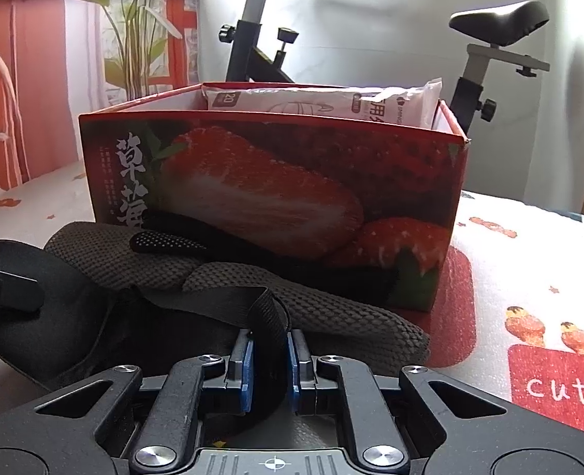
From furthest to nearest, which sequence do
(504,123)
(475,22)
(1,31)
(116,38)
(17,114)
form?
(504,123)
(475,22)
(116,38)
(17,114)
(1,31)

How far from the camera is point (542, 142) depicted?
35.32 inches

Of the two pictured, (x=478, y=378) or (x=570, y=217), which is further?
(x=570, y=217)

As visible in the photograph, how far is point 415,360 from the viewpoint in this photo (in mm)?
184

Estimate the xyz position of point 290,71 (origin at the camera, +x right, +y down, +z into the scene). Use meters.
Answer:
(-0.002, -0.553, 1.205)

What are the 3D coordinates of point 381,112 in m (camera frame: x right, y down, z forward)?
(0.095, -0.133, 0.389)

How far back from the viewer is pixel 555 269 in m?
0.318

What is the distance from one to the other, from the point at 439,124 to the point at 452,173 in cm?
14.9

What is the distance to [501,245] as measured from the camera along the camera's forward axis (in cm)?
35.7

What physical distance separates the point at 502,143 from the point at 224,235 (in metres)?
1.073

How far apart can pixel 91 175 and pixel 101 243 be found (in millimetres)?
85

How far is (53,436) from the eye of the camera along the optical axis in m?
0.057

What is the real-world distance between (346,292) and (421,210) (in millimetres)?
74

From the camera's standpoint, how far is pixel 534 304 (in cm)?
27.1

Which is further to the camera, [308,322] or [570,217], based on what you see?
[570,217]

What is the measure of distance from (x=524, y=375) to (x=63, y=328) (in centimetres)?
28.5

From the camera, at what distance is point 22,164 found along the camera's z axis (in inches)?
19.91

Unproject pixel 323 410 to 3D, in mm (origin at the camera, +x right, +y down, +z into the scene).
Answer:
(9, 47, 98)

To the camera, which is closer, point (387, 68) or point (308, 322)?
point (308, 322)

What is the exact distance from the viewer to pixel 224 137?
251mm

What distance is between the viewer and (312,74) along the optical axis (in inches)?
46.44

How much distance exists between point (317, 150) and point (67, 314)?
0.599 feet

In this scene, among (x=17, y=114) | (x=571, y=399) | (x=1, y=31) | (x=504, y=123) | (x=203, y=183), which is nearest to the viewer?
(x=571, y=399)
